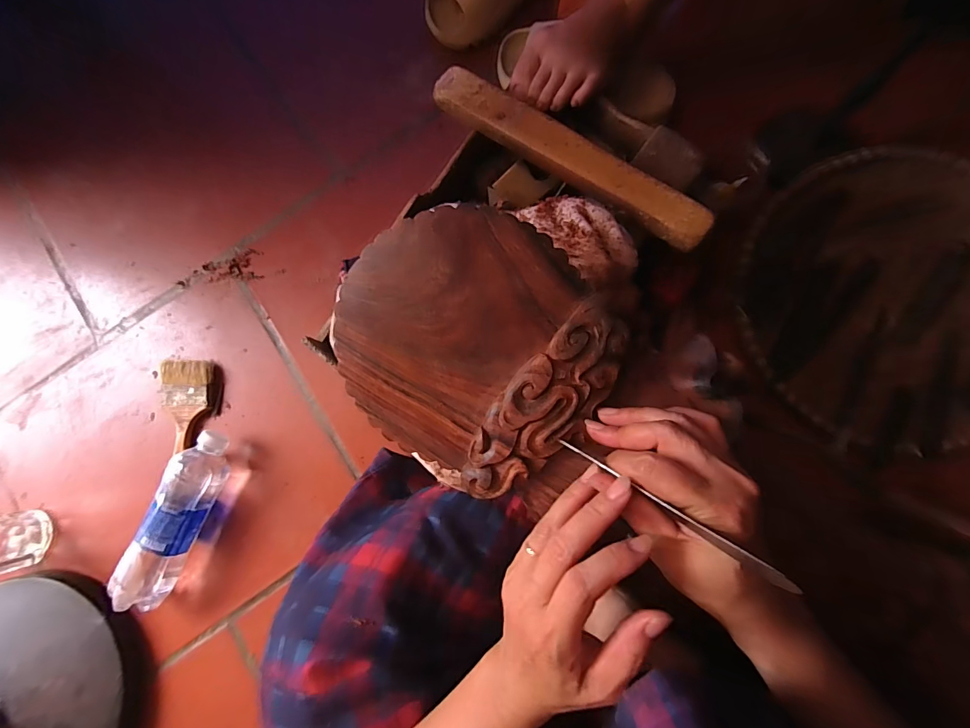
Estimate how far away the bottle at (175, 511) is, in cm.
49.6
